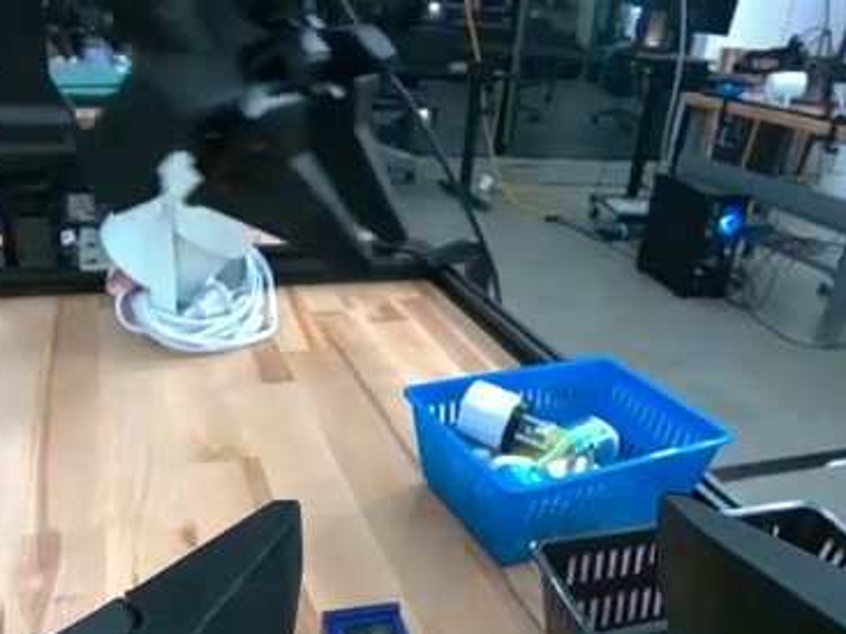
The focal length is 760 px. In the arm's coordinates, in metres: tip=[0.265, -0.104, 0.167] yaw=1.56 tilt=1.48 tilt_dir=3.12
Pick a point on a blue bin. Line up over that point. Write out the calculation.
Blue bin: pixel (511, 512)
Going straight down, the gripper lands: below the picture
Gap right in the picture ≈ 0.039 m
Gap up in the picture ≈ 0.218 m
Picture right, in the arm's axes = (cos(yaw), sin(yaw)) = (cos(1.56), sin(1.56)) = (0.011, 1.000)
Picture up, in the arm's axes = (-sin(yaw), cos(yaw)) = (-1.000, 0.011)
Move = gap right · picture right + gap up · picture up = 0.039 · (0.011, 1.000) + 0.218 · (-1.000, 0.011) = (-0.218, 0.041) m
Target = tip + move = (0.265, -0.104) + (-0.218, 0.041) = (0.047, -0.063) m
Distance to move = √((-0.218)² + 0.041²) = 0.222 m
Lined up already (within 0.02 m)? 0.222 ≥ 0.02, so no
